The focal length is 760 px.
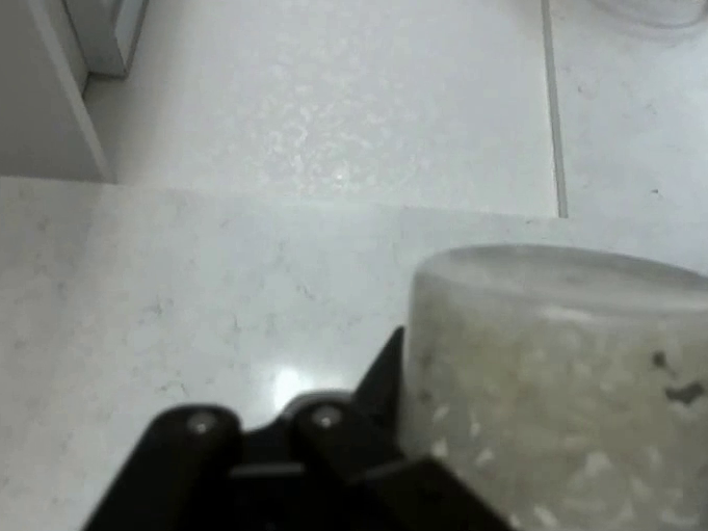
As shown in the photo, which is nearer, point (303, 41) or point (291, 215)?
point (291, 215)

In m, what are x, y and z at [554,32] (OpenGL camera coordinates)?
(0.172, 0.199, -0.647)

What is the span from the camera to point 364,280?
1.715ft

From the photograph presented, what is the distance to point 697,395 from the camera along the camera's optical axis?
11.7 cm

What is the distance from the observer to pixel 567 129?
0.597 metres

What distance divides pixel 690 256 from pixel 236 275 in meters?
0.325

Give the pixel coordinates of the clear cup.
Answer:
(580, 335)

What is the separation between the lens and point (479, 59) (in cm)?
64.6

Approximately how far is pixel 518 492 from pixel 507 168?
1.624ft

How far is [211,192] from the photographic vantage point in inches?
21.64

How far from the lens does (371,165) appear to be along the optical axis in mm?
591

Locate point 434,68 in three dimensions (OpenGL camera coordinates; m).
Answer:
(0.068, 0.166, -0.641)

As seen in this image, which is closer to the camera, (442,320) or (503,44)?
(442,320)

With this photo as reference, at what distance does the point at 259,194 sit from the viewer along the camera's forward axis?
55.1 cm

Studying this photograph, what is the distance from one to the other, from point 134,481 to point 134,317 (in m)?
0.413

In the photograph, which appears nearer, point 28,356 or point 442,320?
point 442,320

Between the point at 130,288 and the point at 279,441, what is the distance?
0.410m

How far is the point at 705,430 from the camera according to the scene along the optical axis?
0.119m
